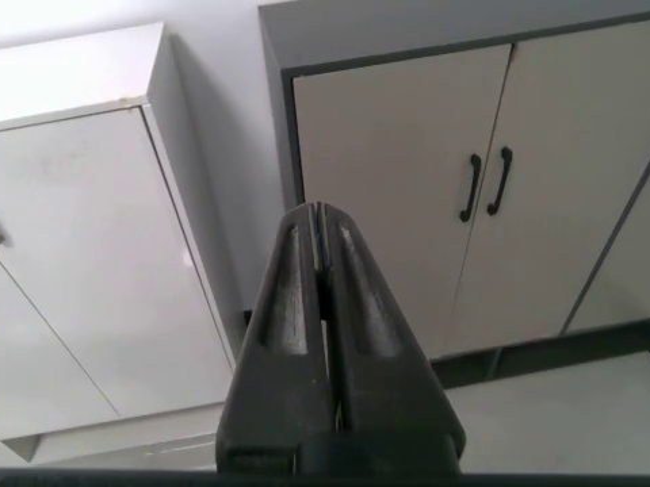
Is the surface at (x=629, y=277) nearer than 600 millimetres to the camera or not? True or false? false
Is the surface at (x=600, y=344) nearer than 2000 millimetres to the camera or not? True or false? true
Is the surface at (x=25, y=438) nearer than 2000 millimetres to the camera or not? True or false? true
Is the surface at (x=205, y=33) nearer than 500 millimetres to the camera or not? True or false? false
